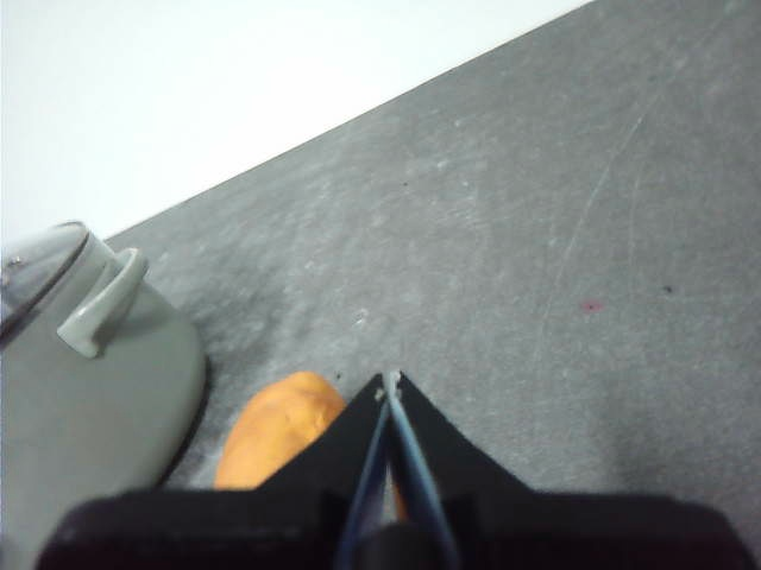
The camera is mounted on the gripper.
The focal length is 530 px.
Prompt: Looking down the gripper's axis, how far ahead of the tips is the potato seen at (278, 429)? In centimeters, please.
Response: About 7.4 cm, forward only.

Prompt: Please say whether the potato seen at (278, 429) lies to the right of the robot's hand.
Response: no

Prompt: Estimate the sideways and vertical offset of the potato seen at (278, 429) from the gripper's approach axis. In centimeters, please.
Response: It's 4.7 cm to the left and 6.7 cm down.

